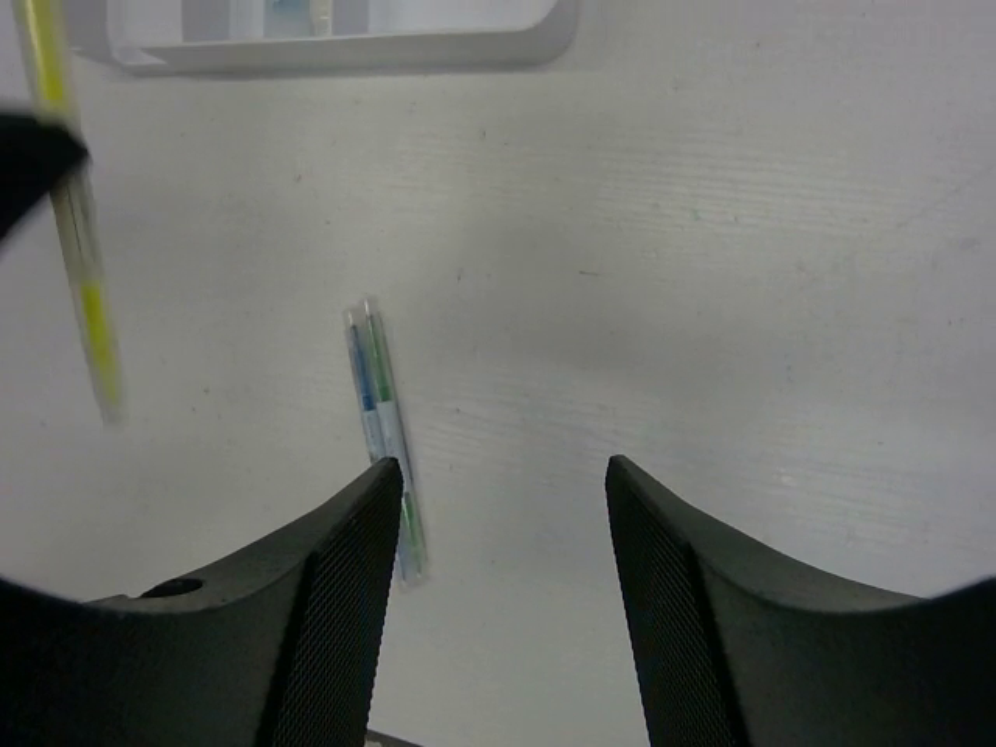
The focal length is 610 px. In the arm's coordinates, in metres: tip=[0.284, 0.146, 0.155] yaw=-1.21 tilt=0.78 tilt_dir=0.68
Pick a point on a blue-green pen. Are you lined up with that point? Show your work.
Blue-green pen: at (375, 438)
Where the gripper would land if lowered vertically: (600, 379)
Error right in the image ~ -0.115 m
Error up in the image ~ -0.035 m
Image right, in the arm's axes = (cos(yaw), sin(yaw)) = (cos(-1.21), sin(-1.21)) = (0.353, -0.936)
Image up, in the arm's axes = (-sin(yaw), cos(yaw)) = (0.936, 0.353)
Move = error right * image right + error up * image up = -0.115 * (0.353, -0.936) + (-0.035) * (0.936, 0.353) = (-0.073, 0.095) m
Goal = tip + move = (0.284, 0.146) + (-0.073, 0.095) = (0.211, 0.241) m
Length of the move = sqrt((-0.073)**2 + 0.095**2) = 0.120 m
Lined up (within 0.02 m)? 0.120 >= 0.02, so no
